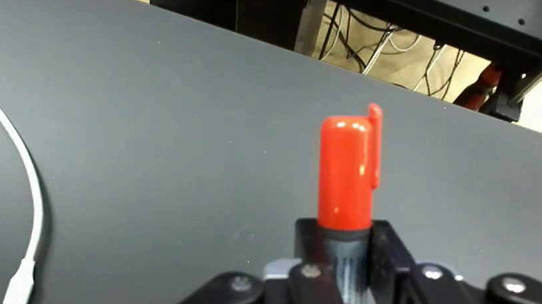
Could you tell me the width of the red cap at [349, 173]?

2.0 centimetres

